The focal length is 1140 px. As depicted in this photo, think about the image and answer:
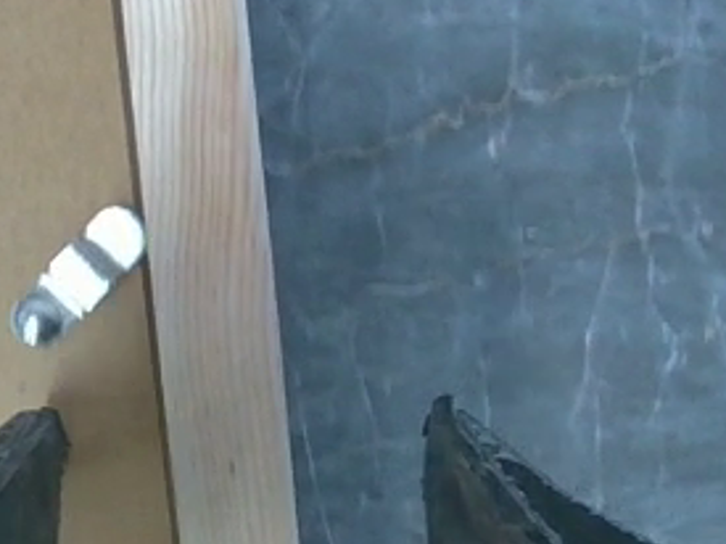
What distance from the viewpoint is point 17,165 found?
0.490ft

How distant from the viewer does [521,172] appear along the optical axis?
0.165m

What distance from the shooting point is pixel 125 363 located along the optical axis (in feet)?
0.506

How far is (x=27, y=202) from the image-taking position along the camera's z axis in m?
0.150

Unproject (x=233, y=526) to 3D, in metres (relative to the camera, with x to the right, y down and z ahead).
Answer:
(-0.017, 0.033, 0.145)

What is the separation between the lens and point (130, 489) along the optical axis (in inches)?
6.12

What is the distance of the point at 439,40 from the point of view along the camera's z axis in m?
0.163

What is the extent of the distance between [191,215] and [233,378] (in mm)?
21

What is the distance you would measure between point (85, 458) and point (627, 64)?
94 millimetres

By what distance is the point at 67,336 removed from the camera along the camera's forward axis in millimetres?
152

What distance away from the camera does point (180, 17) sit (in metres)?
0.139

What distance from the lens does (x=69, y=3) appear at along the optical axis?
0.488 ft

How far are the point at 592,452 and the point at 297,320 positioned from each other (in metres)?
0.047

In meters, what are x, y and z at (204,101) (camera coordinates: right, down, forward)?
(-0.020, -0.021, 0.140)

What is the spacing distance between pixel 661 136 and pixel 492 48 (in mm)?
27

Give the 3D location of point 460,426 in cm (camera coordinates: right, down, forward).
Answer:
(1.1, 1.8, 13.6)
